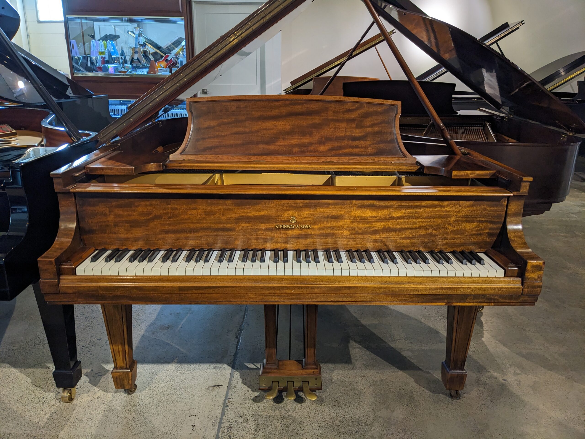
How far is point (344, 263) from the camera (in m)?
1.373
